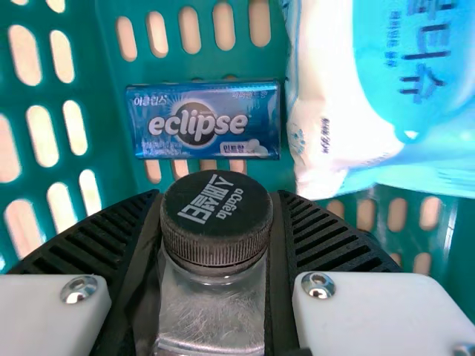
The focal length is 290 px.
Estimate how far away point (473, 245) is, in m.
0.154
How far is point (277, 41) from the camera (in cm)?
14.5
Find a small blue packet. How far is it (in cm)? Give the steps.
Position in the image: (220, 119)
Edges: (130, 122), (279, 120)
Apparent size = sqrt((279 - 130)**2 + (122 - 120)**2) = 149 px
Real size ~ 7.5 cm
Depth = focal length * real size / apparent size = 290 * 7.5 / 149 = 14.6 cm
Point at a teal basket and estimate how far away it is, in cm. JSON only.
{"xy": [102, 73], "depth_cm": 15.4}
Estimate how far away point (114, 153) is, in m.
0.163
